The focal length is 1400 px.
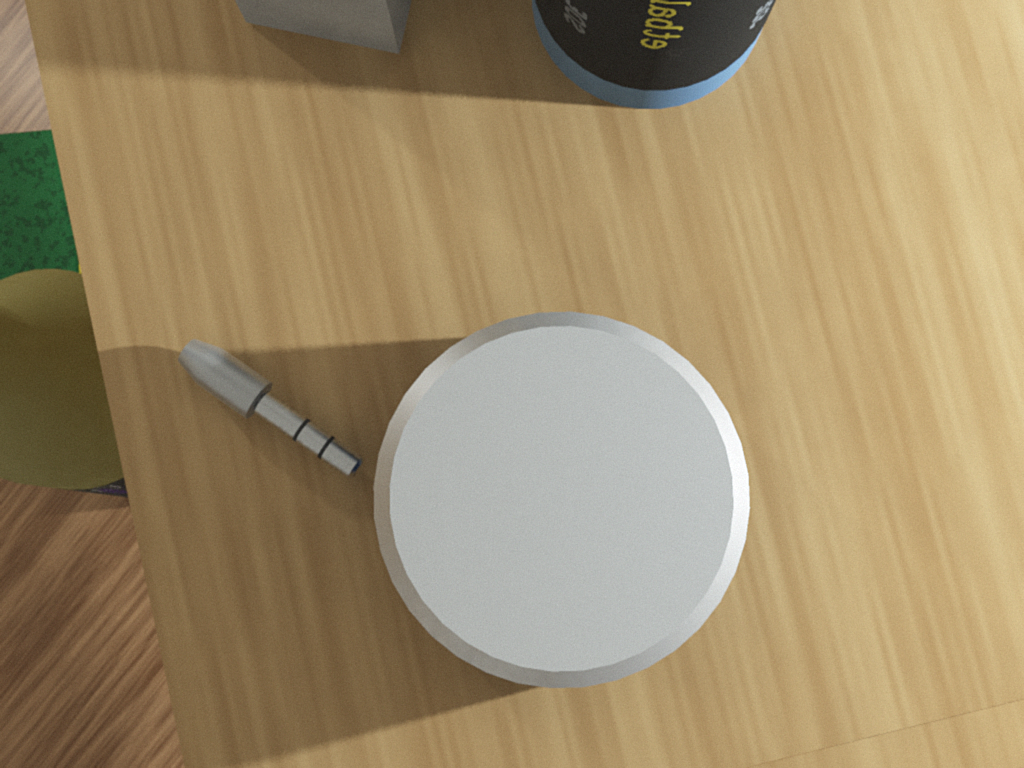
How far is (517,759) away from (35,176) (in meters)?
0.433

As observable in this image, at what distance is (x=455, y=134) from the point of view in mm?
358

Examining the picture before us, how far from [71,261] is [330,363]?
0.346m

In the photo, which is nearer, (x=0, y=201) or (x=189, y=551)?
(x=189, y=551)

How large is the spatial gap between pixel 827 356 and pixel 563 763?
12.0 cm

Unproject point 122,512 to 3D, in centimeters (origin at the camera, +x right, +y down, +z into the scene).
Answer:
(-18.5, 6.1, 66.6)

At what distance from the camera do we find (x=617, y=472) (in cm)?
31.3

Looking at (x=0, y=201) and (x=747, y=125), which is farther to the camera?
(x=0, y=201)

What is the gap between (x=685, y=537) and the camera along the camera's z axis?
311 mm

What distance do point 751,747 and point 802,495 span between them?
0.063m

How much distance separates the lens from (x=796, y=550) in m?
0.345

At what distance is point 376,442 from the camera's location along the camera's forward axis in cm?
34.9

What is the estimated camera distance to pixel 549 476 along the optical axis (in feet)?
1.025

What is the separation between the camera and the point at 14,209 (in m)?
0.656

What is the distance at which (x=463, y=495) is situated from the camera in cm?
31.2

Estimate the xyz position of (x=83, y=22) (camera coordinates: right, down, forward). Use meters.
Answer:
(-0.111, -0.094, 0.362)

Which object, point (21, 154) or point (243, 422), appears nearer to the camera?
point (243, 422)
